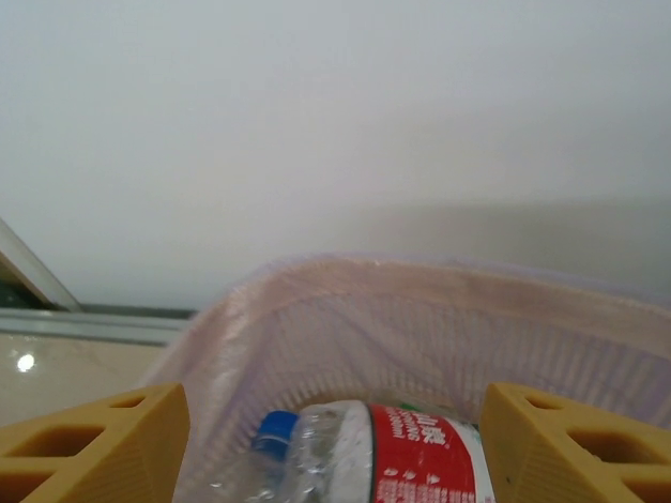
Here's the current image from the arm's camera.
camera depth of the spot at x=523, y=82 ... 13.3 inches
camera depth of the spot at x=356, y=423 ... 6.8 inches
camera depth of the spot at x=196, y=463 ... 7.9 inches
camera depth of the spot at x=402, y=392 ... 9.5 inches
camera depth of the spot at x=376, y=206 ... 18.1 inches
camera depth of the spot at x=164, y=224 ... 21.9 inches
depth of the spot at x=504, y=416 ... 3.3 inches
